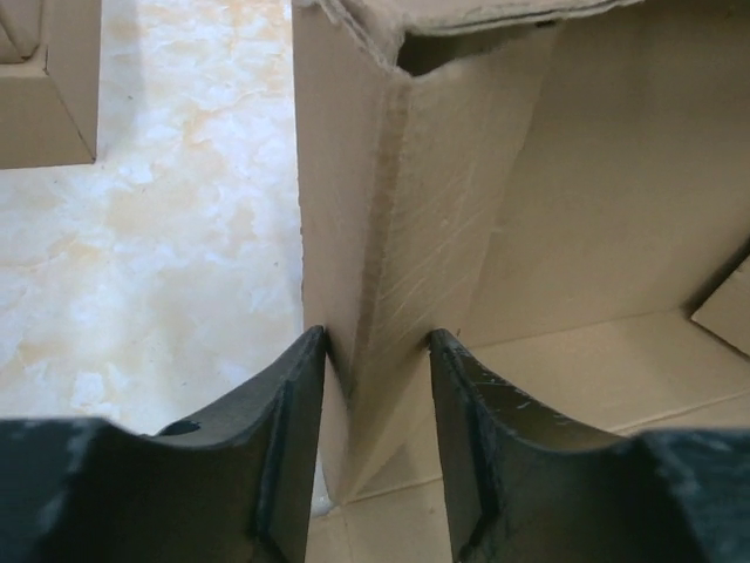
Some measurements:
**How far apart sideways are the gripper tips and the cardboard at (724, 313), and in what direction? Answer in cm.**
Right 20.0 cm

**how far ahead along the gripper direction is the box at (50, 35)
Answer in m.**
0.165 m

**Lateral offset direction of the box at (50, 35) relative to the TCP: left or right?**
Left

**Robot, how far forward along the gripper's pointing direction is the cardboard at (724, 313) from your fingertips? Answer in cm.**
7.7 cm

